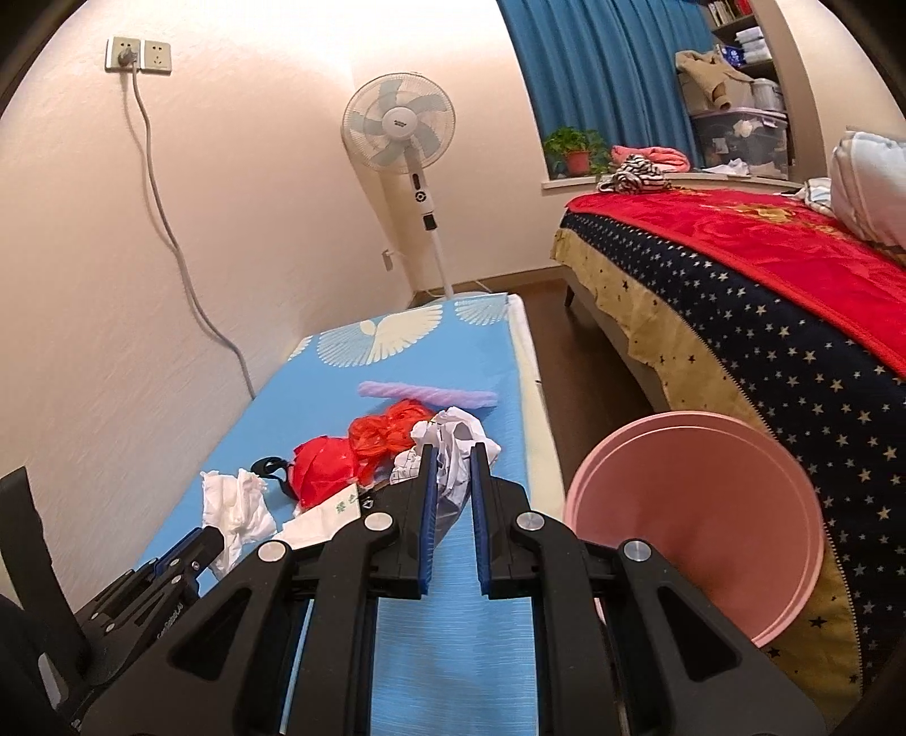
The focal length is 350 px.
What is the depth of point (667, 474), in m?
0.325
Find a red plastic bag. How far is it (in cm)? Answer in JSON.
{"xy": [320, 470], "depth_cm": 30.8}
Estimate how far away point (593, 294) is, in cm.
89.6
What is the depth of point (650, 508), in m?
0.355
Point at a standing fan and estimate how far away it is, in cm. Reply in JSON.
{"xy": [402, 131], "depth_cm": 107.8}
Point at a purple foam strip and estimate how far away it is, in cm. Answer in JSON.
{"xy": [425, 394], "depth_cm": 34.9}
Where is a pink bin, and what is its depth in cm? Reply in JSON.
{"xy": [697, 527], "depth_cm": 32.7}
